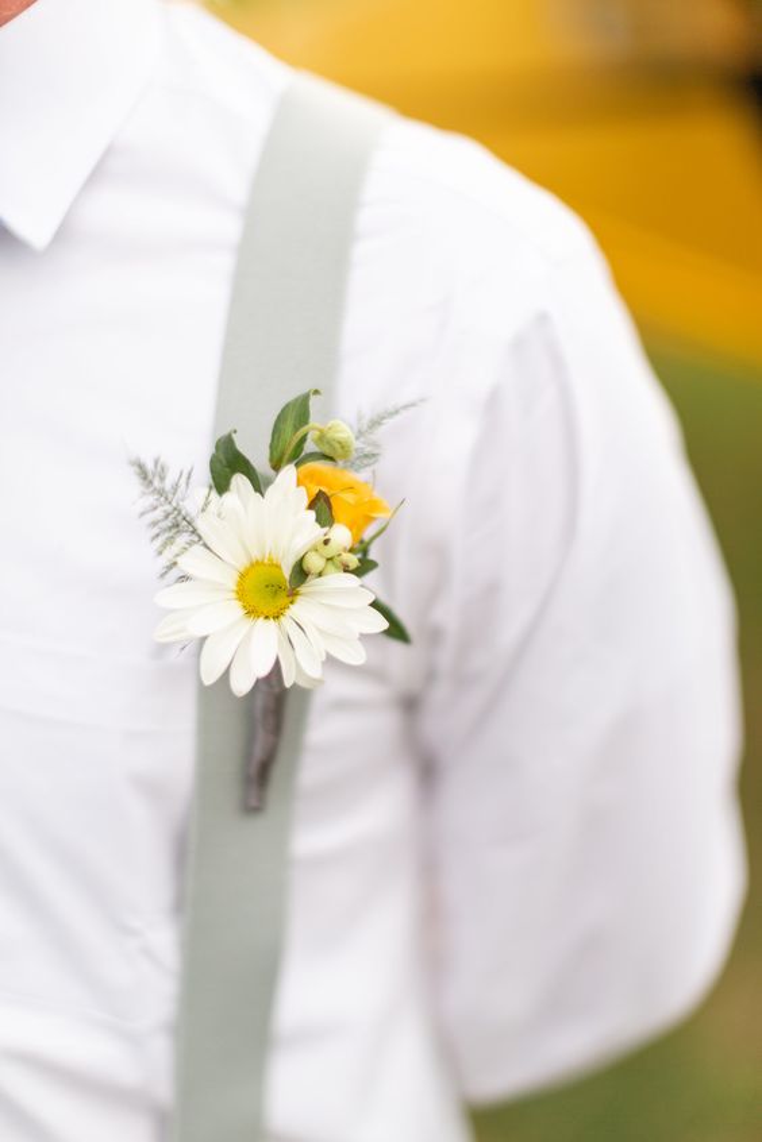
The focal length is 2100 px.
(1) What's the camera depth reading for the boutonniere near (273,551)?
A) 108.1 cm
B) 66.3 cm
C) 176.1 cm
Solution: B
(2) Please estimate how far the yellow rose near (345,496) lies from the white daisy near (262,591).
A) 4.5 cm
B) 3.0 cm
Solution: A
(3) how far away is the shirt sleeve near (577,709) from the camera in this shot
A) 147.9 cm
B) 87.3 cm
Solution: B
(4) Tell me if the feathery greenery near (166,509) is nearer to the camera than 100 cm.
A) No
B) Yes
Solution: B
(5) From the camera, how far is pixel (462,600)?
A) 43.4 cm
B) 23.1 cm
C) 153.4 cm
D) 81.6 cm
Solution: D
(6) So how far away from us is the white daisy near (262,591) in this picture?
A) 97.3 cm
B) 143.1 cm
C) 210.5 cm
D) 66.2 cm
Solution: D
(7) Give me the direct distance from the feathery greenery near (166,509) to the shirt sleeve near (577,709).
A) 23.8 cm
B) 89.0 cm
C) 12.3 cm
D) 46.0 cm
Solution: A
